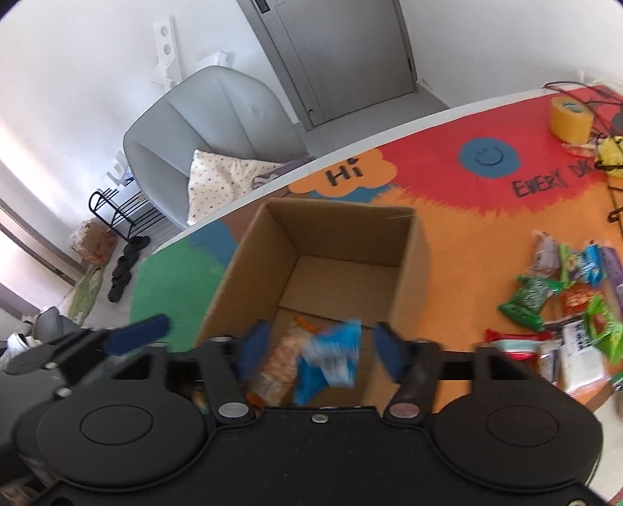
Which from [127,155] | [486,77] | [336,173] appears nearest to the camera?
[336,173]

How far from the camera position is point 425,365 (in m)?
0.075

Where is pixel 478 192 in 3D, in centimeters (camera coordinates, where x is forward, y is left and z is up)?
(32.8, -20.4, 8.2)

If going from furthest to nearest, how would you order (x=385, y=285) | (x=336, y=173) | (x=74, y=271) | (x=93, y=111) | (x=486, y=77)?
1. (x=74, y=271)
2. (x=93, y=111)
3. (x=486, y=77)
4. (x=336, y=173)
5. (x=385, y=285)

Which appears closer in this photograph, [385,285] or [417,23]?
[385,285]

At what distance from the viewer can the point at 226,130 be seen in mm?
776

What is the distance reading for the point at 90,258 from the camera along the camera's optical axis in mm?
1921

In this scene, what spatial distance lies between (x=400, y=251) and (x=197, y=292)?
0.298m

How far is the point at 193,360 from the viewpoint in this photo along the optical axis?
0.081 metres

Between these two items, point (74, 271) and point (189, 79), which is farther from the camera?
point (74, 271)

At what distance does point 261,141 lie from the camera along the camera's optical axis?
2.718 feet

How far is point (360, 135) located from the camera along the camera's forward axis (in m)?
1.654

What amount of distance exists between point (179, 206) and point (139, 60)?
131.3 centimetres

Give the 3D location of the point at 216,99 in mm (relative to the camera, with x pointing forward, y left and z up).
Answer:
(721, 300, 456)

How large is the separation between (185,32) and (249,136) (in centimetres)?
109.7

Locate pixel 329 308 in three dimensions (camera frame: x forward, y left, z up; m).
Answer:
(0.308, -0.010, -0.055)

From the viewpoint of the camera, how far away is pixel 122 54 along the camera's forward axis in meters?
1.088

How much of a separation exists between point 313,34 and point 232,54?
1.605ft

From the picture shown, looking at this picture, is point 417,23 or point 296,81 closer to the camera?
point 417,23

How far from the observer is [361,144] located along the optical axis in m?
0.457

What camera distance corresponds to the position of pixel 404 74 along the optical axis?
5.396 feet

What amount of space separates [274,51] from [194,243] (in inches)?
59.07

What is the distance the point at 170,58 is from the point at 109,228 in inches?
61.87
